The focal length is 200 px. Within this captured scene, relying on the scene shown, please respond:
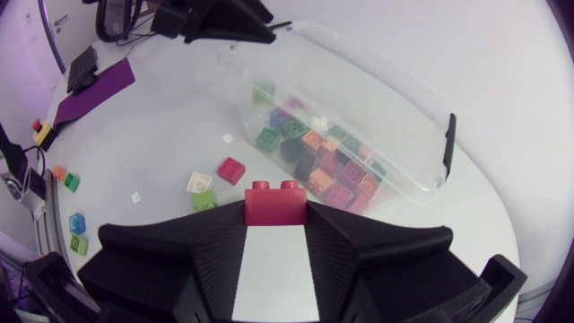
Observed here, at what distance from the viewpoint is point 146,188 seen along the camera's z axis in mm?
288

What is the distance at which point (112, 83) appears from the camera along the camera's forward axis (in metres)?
0.458

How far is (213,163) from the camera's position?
0.329 m

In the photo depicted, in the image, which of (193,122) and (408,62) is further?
(408,62)

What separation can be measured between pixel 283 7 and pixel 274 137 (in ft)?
2.091

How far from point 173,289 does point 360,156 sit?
0.151 meters

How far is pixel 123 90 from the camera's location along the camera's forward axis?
17.31 inches

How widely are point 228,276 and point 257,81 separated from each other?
0.562 feet

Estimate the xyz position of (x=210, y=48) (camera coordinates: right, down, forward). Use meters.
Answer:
(-0.219, -0.328, 0.569)

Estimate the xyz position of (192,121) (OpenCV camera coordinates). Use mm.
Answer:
(-173, -59, 380)

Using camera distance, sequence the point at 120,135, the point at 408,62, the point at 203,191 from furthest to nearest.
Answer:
1. the point at 408,62
2. the point at 120,135
3. the point at 203,191

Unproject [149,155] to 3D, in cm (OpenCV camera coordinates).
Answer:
(-24.1, 0.8, 32.6)

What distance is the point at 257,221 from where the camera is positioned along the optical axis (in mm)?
97

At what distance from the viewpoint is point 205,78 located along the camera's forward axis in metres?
0.467

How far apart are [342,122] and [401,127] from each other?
18.9cm

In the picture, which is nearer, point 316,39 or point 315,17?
point 316,39

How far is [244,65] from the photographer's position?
0.194 metres

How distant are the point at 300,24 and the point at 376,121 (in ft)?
0.671

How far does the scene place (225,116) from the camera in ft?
1.290

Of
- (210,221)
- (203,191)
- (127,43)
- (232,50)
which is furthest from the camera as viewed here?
(127,43)

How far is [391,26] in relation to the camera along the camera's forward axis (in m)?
0.411

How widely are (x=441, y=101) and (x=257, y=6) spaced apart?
26.7 centimetres

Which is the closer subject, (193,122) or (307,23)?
(307,23)
